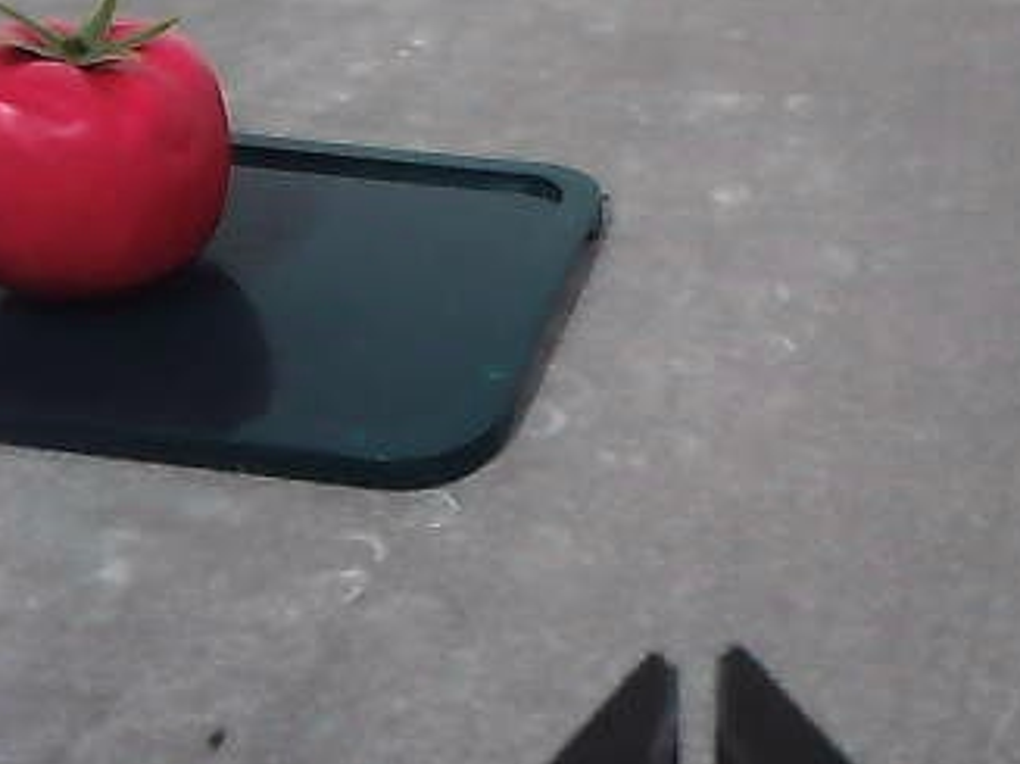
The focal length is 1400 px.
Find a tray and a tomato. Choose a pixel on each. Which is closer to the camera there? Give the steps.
Tray: pixel (363, 325), depth: about 37.8 cm
Tomato: pixel (63, 148), depth: about 34.2 cm
Compare the depths: 34.2 < 37.8
Answer: tomato
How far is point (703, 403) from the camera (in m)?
0.360
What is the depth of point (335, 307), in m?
0.385
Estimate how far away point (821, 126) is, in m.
0.509
